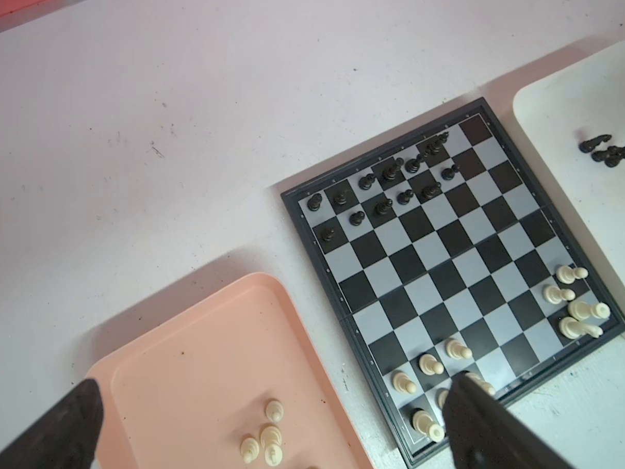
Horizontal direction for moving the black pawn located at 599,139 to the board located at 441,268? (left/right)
left
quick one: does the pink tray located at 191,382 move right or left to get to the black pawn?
right
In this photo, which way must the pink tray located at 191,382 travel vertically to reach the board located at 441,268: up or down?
up
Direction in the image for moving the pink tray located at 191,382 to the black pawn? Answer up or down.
up
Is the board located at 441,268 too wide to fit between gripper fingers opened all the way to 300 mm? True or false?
False.
